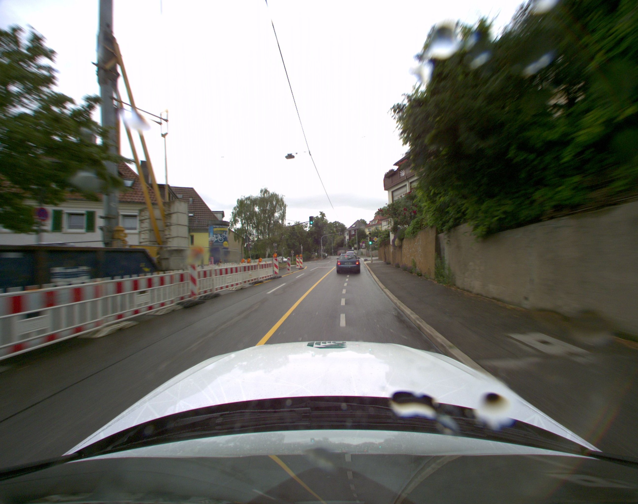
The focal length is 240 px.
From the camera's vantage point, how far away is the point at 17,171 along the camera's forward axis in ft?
18.7

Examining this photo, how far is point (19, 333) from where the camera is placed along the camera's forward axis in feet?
11.5

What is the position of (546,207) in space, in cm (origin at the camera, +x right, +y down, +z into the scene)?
(467, -90, 499)

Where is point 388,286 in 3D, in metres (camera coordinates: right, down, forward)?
(2.61, 1.45, 9.65)

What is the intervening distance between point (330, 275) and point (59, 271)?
12.3 m

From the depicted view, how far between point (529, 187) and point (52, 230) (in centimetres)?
1288

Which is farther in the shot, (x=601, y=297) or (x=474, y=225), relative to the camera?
(x=474, y=225)

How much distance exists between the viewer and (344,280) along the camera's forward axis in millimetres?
12860

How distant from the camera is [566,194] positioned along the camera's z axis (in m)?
4.40

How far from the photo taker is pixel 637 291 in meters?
3.25

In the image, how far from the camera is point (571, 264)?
4.17 meters

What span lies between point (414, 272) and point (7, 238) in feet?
82.2

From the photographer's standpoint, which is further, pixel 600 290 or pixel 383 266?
pixel 383 266

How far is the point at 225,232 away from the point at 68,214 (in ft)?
33.2

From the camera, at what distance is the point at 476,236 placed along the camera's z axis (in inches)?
245

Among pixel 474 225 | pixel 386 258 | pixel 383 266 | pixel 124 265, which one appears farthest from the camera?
pixel 386 258

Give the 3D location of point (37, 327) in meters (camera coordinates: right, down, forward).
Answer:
(-4.47, 1.18, 3.73)

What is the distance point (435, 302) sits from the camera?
640 cm

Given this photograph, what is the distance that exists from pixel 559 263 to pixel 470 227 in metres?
2.82

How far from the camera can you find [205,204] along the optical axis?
102ft

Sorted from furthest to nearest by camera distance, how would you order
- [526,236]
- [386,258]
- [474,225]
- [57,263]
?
[386,258]
[474,225]
[526,236]
[57,263]

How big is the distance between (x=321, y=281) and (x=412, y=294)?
19.3 feet

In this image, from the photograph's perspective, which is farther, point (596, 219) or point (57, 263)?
point (57, 263)
